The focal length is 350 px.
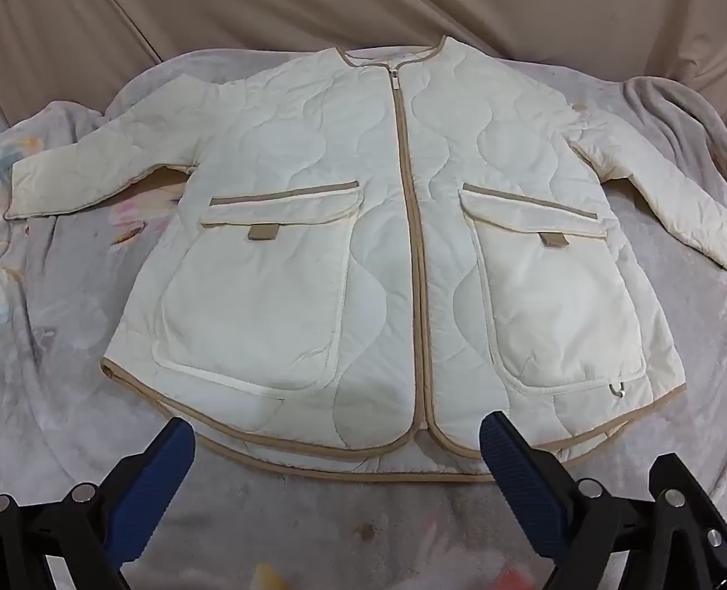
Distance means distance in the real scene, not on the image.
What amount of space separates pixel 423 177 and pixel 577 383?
0.730 feet

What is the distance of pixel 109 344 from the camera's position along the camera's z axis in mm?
205

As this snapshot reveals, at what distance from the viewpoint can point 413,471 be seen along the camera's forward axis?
194mm

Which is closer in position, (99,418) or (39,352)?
(99,418)

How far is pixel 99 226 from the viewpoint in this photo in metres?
0.37

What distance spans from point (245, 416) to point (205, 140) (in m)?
0.38

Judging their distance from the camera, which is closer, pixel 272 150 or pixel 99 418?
pixel 99 418

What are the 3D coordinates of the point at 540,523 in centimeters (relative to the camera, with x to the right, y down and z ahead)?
(4.3, 5.2, 6.2)

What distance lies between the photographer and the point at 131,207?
380 millimetres

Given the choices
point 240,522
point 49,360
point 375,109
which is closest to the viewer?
point 240,522

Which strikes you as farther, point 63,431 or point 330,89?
point 330,89

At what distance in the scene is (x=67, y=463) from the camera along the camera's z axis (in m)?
0.20

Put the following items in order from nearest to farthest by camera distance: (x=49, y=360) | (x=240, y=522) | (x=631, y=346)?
(x=240, y=522), (x=631, y=346), (x=49, y=360)

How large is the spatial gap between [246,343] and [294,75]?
1.500 feet

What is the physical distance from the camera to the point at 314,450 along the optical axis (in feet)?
0.62

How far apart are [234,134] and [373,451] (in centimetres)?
39.6

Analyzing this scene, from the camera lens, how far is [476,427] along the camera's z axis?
190mm

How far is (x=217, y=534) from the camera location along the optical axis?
0.596ft

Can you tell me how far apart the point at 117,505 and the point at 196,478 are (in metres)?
0.19

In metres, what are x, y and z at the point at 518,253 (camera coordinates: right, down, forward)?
(0.123, -0.034, 0.258)

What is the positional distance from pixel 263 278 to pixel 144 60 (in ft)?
1.99

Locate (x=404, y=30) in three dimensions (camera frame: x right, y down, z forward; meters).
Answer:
(0.080, -0.454, 0.475)

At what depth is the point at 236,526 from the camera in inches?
7.35
